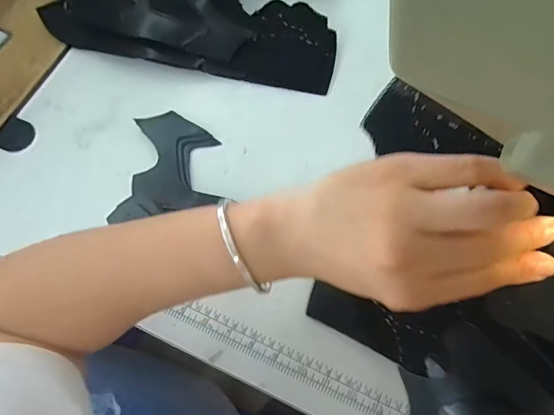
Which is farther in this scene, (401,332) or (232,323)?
(232,323)

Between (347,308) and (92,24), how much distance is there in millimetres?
472

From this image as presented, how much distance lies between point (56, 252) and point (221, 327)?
175mm

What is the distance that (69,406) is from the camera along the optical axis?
0.26 meters

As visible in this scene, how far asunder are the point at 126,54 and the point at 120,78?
0.04m

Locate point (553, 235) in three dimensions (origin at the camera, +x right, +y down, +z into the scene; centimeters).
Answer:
(14.5, 1.4, 19.8)

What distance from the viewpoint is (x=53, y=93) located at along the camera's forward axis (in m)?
0.59

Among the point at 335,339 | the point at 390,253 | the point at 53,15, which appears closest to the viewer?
the point at 390,253

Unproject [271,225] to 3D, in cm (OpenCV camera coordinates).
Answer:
(-0.1, 1.1, 24.4)

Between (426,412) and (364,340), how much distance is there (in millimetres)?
83

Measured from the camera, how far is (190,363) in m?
1.17

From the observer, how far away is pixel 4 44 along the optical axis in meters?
0.63

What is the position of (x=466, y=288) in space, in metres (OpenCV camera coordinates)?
(0.094, 0.040, 0.191)

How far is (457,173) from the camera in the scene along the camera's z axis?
0.18 metres

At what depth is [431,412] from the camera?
1.047 ft

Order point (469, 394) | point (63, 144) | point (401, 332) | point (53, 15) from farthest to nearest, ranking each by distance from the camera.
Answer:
point (53, 15) → point (63, 144) → point (401, 332) → point (469, 394)

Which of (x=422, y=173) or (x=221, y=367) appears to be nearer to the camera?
(x=422, y=173)

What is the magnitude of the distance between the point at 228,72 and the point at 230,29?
0.05 m

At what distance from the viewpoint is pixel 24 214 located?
53.0 cm

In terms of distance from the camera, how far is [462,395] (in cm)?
29.6

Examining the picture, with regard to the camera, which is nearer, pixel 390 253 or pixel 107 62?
pixel 390 253

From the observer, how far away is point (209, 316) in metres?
0.43

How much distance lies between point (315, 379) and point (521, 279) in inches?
9.35
